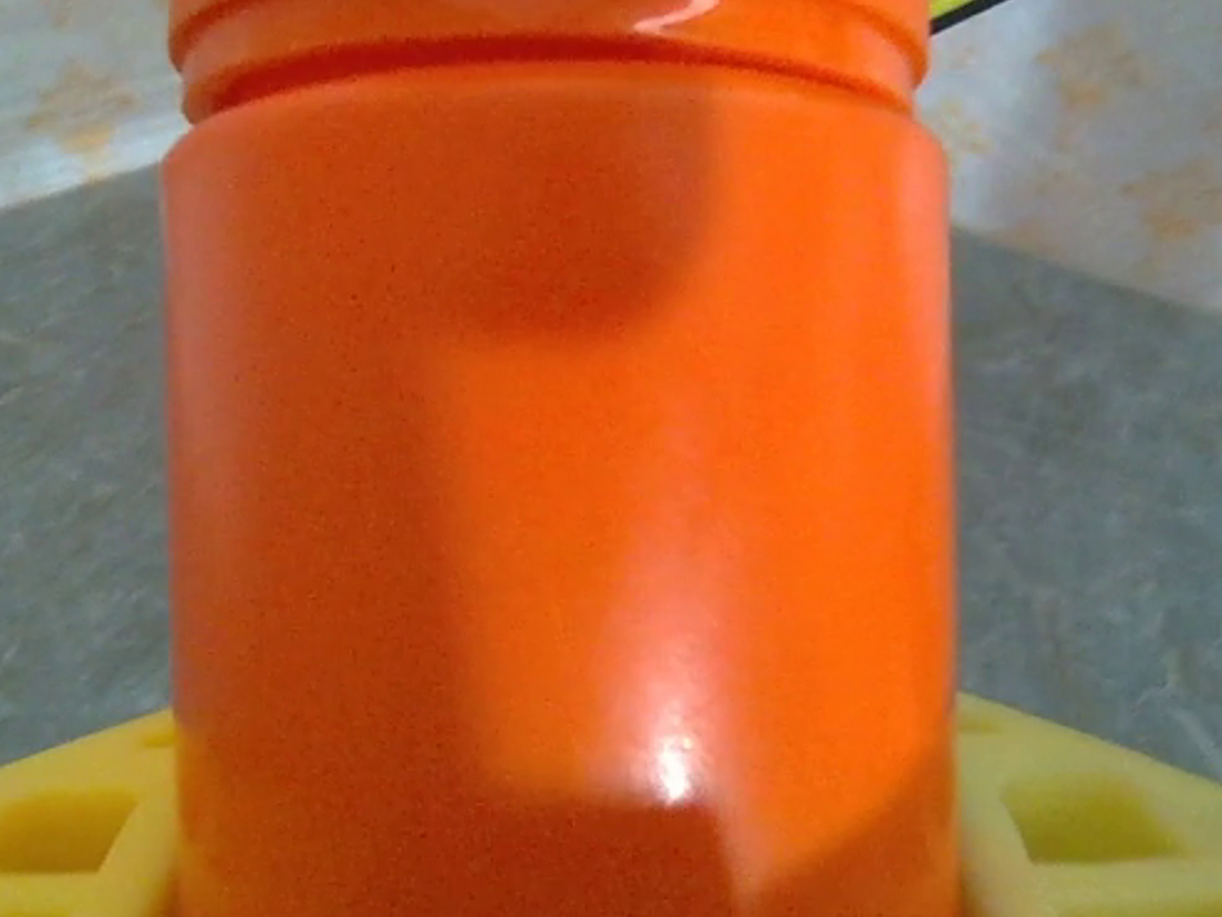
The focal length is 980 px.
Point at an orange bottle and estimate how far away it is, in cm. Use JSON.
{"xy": [561, 509], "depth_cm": 4.9}
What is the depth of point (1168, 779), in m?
0.07
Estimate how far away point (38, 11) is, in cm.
47.9
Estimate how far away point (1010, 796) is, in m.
0.07
